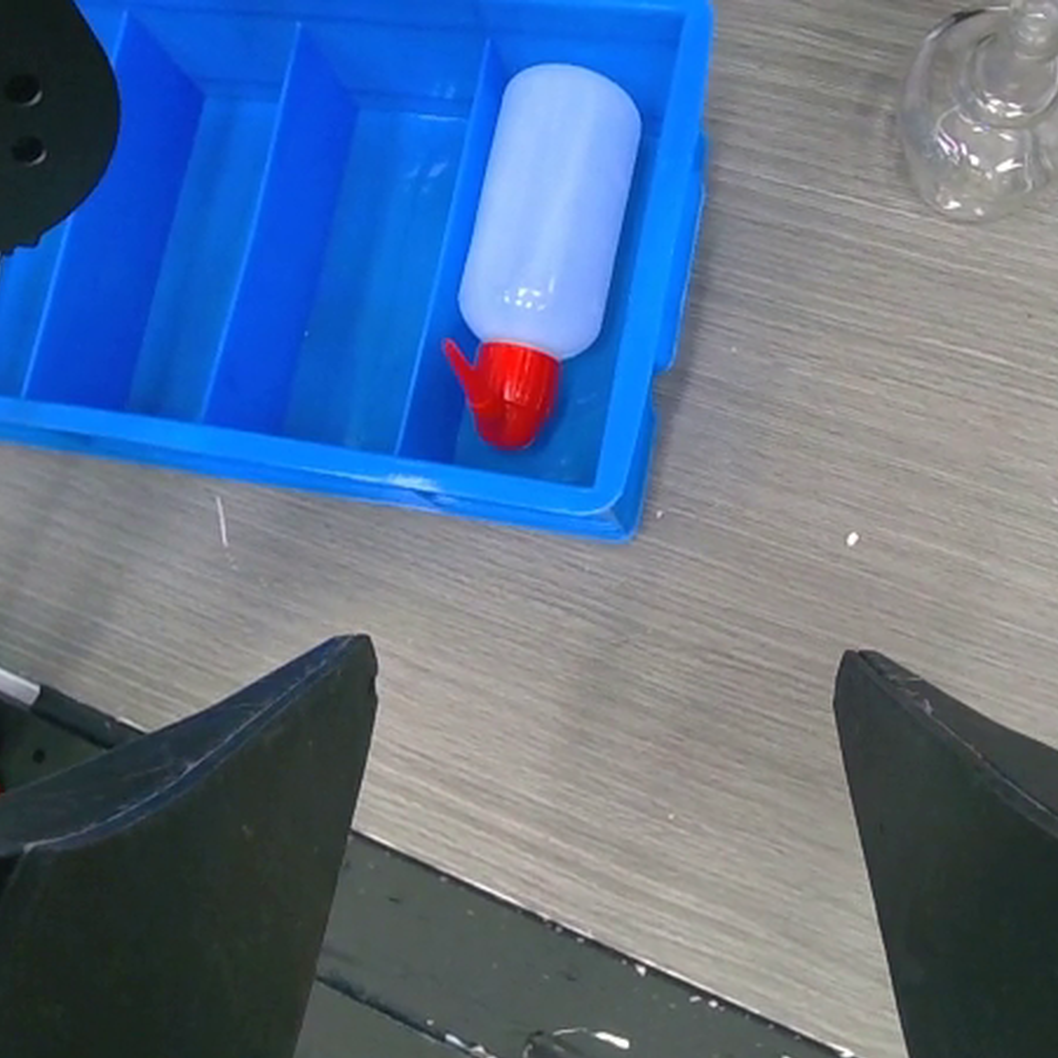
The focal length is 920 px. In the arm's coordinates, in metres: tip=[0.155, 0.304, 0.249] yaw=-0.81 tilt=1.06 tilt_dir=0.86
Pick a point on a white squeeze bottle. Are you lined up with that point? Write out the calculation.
White squeeze bottle: pixel (533, 294)
Spot straight below the gripper: (708, 703)
Error right in the picture ≈ -0.060 m
Error up in the picture ≈ 0.153 m
Picture right, in the arm's axes = (cos(yaw), sin(yaw)) = (cos(-0.81), sin(-0.81)) = (0.689, -0.724)
Picture up, in the arm's axes = (-sin(yaw), cos(yaw)) = (0.724, 0.689)
Move = error right × picture right + error up × picture up = -0.060 × (0.689, -0.724) + 0.153 × (0.724, 0.689) = (0.069, 0.149) m
Target = tip + move = (0.155, 0.304) + (0.069, 0.149) = (0.224, 0.453) m
Length of the move = √(0.069² + 0.149²) = 0.164 m
Lined up (within 0.02 m)? 0.164 ≥ 0.02, so no
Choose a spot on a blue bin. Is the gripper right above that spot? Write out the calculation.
Blue bin: pixel (242, 315)
Spot straight below the gripper: (708, 703)
Error right in the picture ≈ -0.181 m
Error up in the picture ≈ 0.155 m
Picture right, in the arm's axes = (cos(yaw), sin(yaw)) = (cos(-0.81), sin(-0.81)) = (0.689, -0.724)
Picture up, in the arm's axes = (-sin(yaw), cos(yaw)) = (0.724, 0.689)
Move = error right × picture right + error up × picture up = -0.181 × (0.689, -0.724) + 0.155 × (0.724, 0.689) = (-0.012, 0.238) m
Target = tip + move = (0.155, 0.304) + (-0.012, 0.238) = (0.143, 0.542) m
Length of the move = √((-0.012)² + 0.238²) = 0.238 m
Lined up (within 0.02 m)? 0.238 ≥ 0.02, so no
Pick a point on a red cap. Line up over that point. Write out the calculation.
Red cap: pixel (507, 381)
Spot straight below the gripper: (708, 703)
Error right in the picture ≈ -0.072 m
Error up in the picture ≈ 0.122 m
Picture right, in the arm's axes = (cos(yaw), sin(yaw)) = (cos(-0.81), sin(-0.81)) = (0.689, -0.724)
Picture up, in the arm's axes = (-sin(yaw), cos(yaw)) = (0.724, 0.689)
Move = error right × picture right + error up × picture up = -0.072 × (0.689, -0.724) + 0.122 × (0.724, 0.689) = (0.039, 0.136) m
Target = tip + move = (0.155, 0.304) + (0.039, 0.136) = (0.194, 0.440) m
Length of the move = √(0.039² + 0.136²) = 0.141 m
Lined up before the move (within 0.02 m)? 0.141 ≥ 0.02, so no
